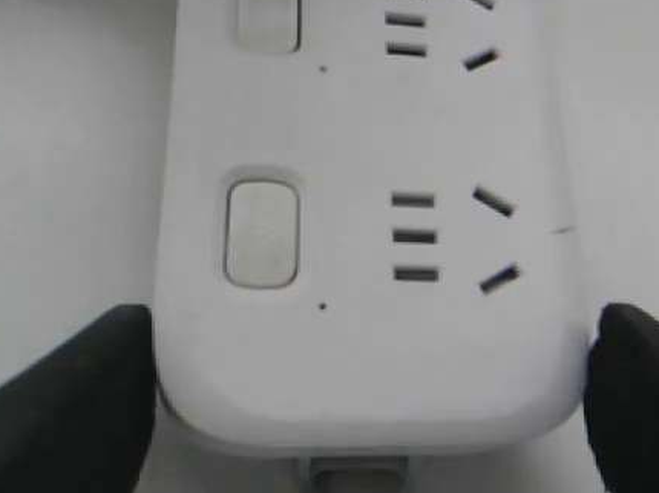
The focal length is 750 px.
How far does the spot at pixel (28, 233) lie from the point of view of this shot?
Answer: Close to 14.3 cm.
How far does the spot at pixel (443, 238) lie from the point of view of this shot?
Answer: Close to 11.1 cm.
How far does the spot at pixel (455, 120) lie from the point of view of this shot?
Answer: Close to 11.6 cm.
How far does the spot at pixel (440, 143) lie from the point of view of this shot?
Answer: Close to 11.5 cm.
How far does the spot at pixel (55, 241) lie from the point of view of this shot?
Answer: Close to 14.3 cm.
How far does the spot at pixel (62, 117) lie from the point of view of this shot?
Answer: Close to 15.0 cm.
